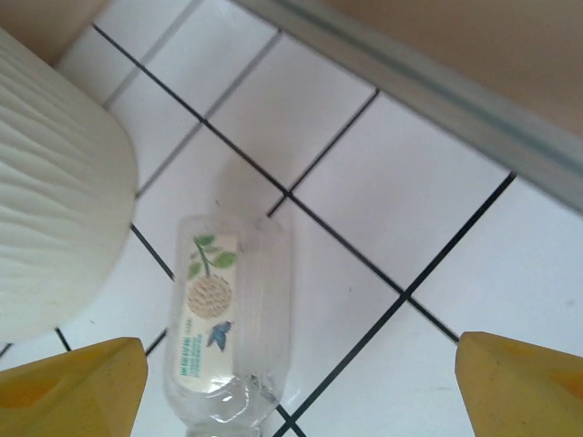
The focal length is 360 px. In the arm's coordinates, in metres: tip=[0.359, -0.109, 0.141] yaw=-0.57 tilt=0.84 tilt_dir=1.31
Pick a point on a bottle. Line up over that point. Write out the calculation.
Bottle: at (229, 319)
Spot straight below the gripper: (370, 348)
Gap right in the image ≈ -0.057 m
Gap up in the image ≈ 0.015 m
Image right, in the arm's axes = (cos(yaw), sin(yaw)) = (cos(-0.57), sin(-0.57)) = (0.842, -0.540)
Image up, in the arm's axes = (-sin(yaw), cos(yaw)) = (0.540, 0.842)
Move = gap right × image right + gap up × image up = -0.057 × (0.842, -0.540) + 0.015 × (0.540, 0.842) = (-0.040, 0.043) m
Goal = tip + move = (0.359, -0.109) + (-0.040, 0.043) = (0.319, -0.066) m
Distance to move = √((-0.040)² + 0.043²) = 0.059 m
Lined up before moving (within 0.02 m)? 0.059 ≥ 0.02, so no
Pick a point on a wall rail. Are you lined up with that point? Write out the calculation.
Wall rail: at (437, 101)
Spot straight below the gripper: (370, 348)
Gap right in the image ≈ 0.058 m
Gap up in the image ≈ 0.152 m
Image right, in the arm's axes = (cos(yaw), sin(yaw)) = (cos(-0.57), sin(-0.57)) = (0.842, -0.540)
Image up, in the arm's axes = (-sin(yaw), cos(yaw)) = (0.540, 0.842)
Move = gap right × image right + gap up × image up = 0.058 × (0.842, -0.540) + 0.152 × (0.540, 0.842) = (0.131, 0.097) m
Goal = tip + move = (0.359, -0.109) + (0.131, 0.097) = (0.490, -0.012) m
Distance to move = √(0.131² + 0.097²) = 0.163 m
Lined up (within 0.02 m)? 0.163 ≥ 0.02, so no
